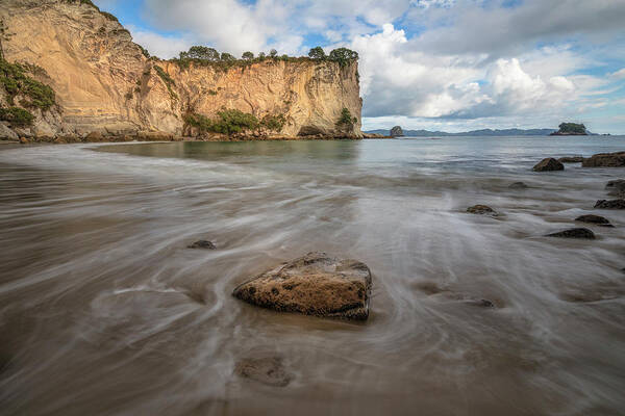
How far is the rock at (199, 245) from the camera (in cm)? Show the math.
Endpoints: (186, 246), (216, 247)
Physical size: about 30.5 cm
Size in the image = sqrt((216 - 186)^2 + (247 - 246)^2) = 30 px
Focal length: about 290 px
Distance = focal length * physical size / size in the image = 290 * 30.5 / 30 = 294.8 cm
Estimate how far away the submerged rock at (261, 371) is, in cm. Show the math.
Endpoints: (238, 374), (292, 374)
Physical size: about 24.1 cm
Size in the image = 292 - 238 = 54 px
Distance = focal length * physical size / size in the image = 290 * 24.1 / 54 = 129.4 cm
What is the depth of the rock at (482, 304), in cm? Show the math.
Endpoints: (467, 302), (493, 303)
Physical size: about 17.1 cm
Size in the image = sqrt((493 - 467)^2 + (303 - 302)^2) = 26 px
Distance = focal length * physical size / size in the image = 290 * 17.1 / 26 = 190.7 cm
